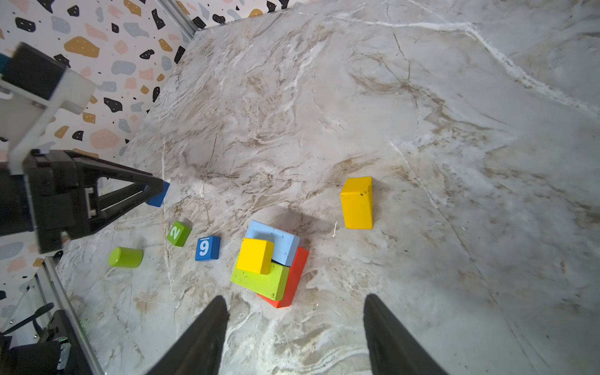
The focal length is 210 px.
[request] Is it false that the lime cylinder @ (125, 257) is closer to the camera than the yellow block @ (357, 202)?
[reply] yes
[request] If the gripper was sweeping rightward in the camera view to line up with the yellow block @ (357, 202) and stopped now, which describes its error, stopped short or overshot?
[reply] stopped short
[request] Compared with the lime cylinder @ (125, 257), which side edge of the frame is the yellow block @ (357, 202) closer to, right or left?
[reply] right
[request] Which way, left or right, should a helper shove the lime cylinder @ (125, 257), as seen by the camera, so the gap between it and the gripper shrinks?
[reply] right
